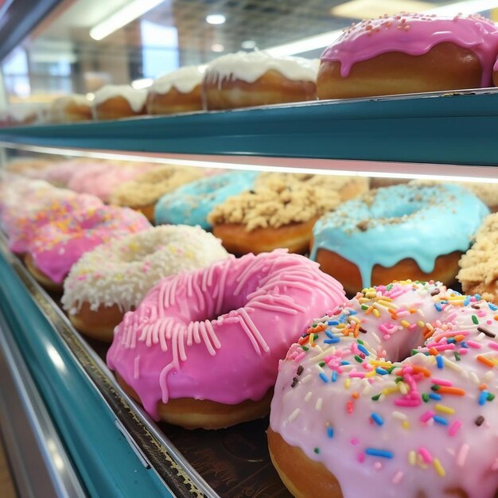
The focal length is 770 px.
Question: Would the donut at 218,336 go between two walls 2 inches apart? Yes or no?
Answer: No.

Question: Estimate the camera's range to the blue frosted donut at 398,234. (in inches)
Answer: 14.5 inches.

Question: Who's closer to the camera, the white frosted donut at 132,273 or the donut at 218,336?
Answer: The donut.

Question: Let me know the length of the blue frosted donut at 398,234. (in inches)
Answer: 3.6 inches.

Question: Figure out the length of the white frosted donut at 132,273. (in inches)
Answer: 3.3 inches.

